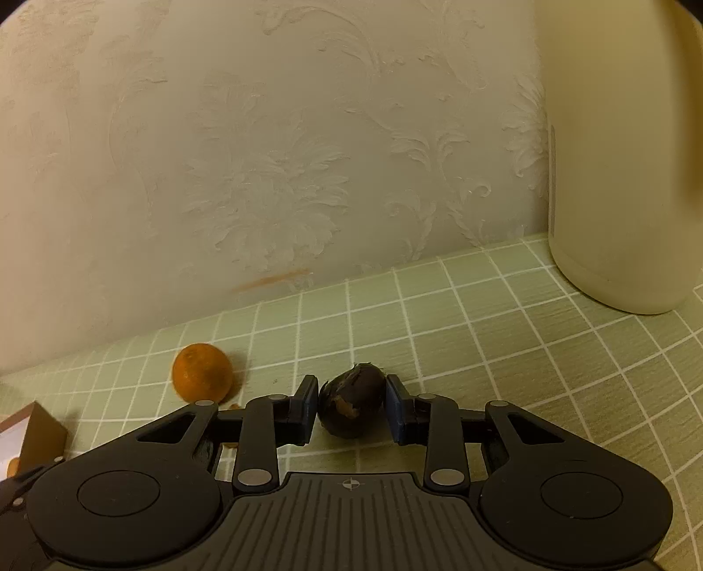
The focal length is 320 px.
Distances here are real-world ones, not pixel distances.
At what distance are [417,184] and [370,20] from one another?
13.2cm

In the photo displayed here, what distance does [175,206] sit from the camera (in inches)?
9.36

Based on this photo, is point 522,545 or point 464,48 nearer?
point 522,545

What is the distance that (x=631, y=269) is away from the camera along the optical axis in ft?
0.460

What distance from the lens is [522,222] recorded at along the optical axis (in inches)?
10.15

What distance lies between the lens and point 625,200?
12.2 cm

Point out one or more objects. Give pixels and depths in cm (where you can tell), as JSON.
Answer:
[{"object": "orange", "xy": [202, 373], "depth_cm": 18.3}, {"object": "tall cream container", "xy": [623, 175]}, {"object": "dark round fruit", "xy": [351, 406], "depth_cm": 12.4}]

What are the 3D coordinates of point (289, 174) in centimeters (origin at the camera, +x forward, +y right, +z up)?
(23.1, -4.6, 9.7)

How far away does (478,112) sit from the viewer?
20.2cm

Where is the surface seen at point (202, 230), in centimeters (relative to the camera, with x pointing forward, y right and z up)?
(25.4, -12.5, 6.2)

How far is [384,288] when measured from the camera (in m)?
0.244

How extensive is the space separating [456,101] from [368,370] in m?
0.197

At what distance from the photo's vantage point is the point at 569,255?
0.603ft

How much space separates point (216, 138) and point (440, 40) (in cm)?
17.8

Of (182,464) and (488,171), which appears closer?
(182,464)

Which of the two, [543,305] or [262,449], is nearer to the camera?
[262,449]

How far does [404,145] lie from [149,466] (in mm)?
239

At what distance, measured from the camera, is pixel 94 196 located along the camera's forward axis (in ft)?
0.721
